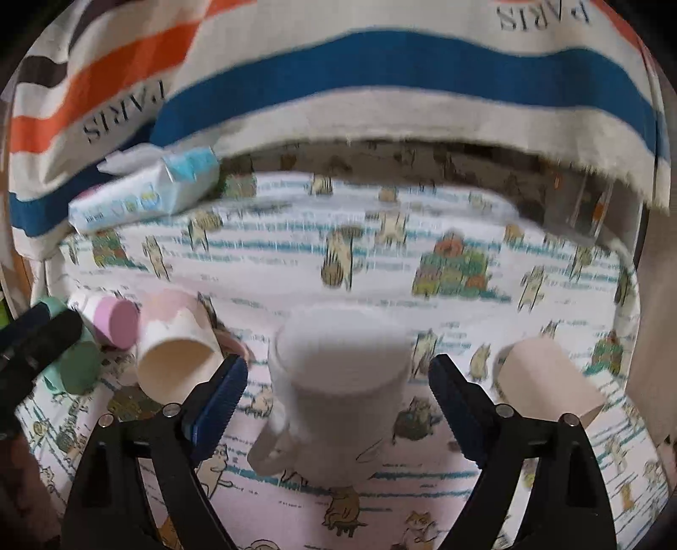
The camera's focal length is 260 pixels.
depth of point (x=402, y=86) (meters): 0.172
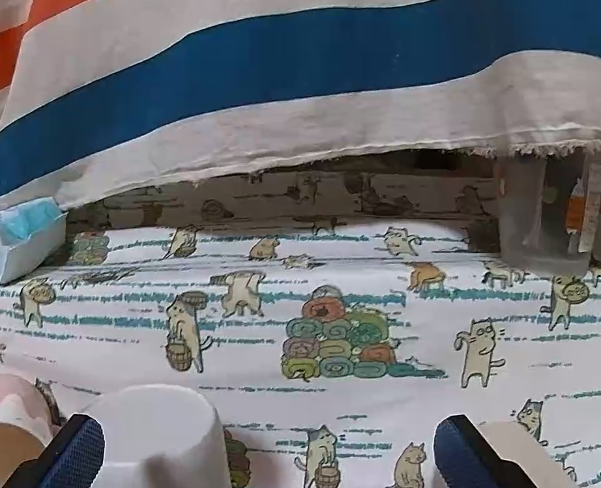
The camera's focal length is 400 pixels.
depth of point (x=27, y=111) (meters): 0.297
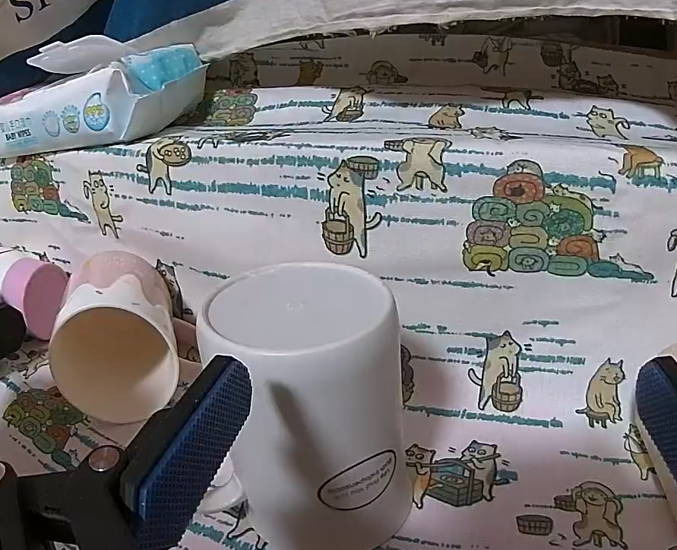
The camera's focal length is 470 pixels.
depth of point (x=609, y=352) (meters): 0.243
